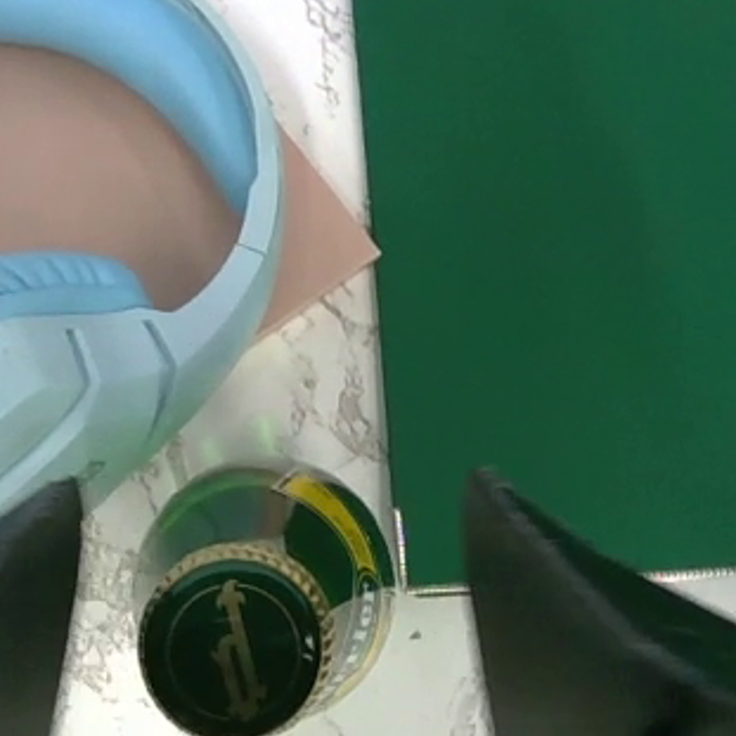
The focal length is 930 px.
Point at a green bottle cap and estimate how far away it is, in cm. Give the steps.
Location: (233, 642)
Opposite edges: (140, 643), (325, 643)
Apparent size = 325 - 140 = 185 px
Physical size ≈ 2.6 cm
Distance from the camera = focal length × physical size / apparent size = 930 × 2.6 / 185 = 13.1 cm
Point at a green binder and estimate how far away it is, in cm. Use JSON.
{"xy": [689, 69], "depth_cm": 29.5}
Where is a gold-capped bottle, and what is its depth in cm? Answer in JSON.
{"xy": [263, 566], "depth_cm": 13.1}
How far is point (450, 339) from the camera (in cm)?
30.7
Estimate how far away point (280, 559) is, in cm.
13.3
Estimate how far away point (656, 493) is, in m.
0.285
